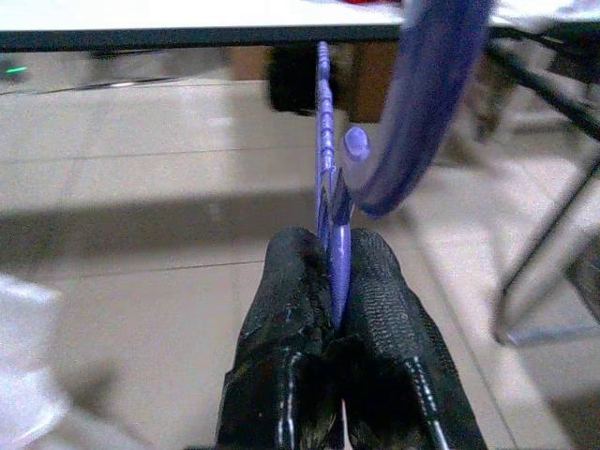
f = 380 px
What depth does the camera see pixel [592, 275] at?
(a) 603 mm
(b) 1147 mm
a
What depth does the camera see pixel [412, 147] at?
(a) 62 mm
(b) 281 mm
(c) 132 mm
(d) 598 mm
a
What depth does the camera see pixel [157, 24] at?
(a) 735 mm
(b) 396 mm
b
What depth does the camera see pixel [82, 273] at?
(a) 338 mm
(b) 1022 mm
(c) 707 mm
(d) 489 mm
b
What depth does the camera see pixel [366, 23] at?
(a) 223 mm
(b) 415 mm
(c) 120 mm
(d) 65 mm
b
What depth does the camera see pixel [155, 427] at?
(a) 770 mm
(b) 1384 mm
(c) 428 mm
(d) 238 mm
a
